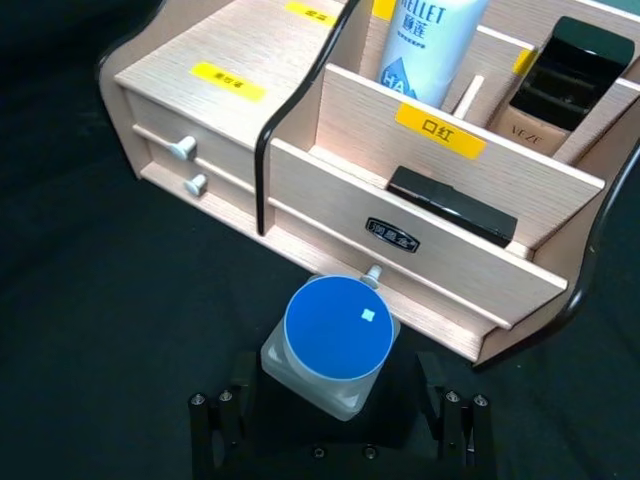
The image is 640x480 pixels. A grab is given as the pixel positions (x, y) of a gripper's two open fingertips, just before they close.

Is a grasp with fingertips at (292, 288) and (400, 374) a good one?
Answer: Yes

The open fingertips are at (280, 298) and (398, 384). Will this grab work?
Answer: Yes

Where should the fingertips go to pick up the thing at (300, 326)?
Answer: [[268, 308], [396, 384]]

